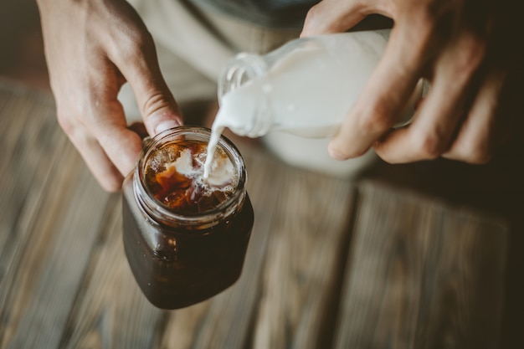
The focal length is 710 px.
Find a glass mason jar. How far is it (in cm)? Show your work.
Position in the image: (186, 218)
Edges: (181, 307), (191, 126)
Span in pixels = sqrt((191 - 181)**2 + (307 - 126)**2) = 181 px
Actual span ~ 11.9 cm
Distance = focal length * actual span / span in pixels = 710 * 11.9 / 181 = 46.7 cm
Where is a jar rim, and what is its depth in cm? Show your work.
Position in the image: (195, 217)
Edges: (134, 179), (246, 180)
Span in pixels = sqrt((246 - 134)**2 + (180 - 179)**2) = 112 px
Actual span ~ 7.0 cm
Distance = focal length * actual span / span in pixels = 710 * 7.0 / 112 = 44.4 cm
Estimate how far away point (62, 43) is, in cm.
52.4
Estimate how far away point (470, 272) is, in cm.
64.5
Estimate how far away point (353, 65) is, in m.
0.442
